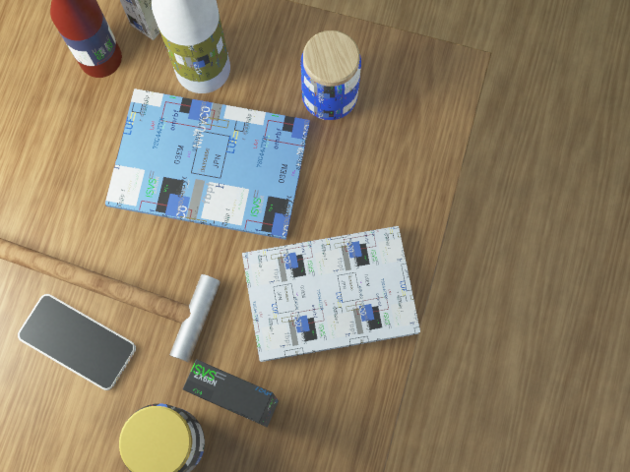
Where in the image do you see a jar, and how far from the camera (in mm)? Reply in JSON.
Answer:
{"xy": [161, 440], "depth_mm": 1019}

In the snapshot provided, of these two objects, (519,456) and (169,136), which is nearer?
(169,136)

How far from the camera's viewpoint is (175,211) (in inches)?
46.60

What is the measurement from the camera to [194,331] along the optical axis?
113.3 cm

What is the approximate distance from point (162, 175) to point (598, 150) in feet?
4.139

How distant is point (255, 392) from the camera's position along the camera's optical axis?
3.178 feet

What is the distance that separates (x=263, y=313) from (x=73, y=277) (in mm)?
248

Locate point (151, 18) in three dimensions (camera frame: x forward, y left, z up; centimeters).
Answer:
(120.3, 22.0, 29.2)

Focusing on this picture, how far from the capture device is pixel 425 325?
2.009 m

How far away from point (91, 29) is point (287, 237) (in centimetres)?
36.1

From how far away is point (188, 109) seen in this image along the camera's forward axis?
1.217 meters

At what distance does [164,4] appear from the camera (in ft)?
3.372

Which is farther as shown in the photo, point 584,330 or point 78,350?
point 584,330

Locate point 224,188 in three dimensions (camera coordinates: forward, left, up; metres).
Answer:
(1.191, 0.120, 0.063)

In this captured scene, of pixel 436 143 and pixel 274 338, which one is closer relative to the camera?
pixel 274 338

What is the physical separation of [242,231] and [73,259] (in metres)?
0.225

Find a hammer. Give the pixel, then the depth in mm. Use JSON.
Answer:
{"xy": [125, 293], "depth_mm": 1143}

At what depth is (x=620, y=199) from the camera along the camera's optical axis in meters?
2.077

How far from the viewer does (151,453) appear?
1016mm
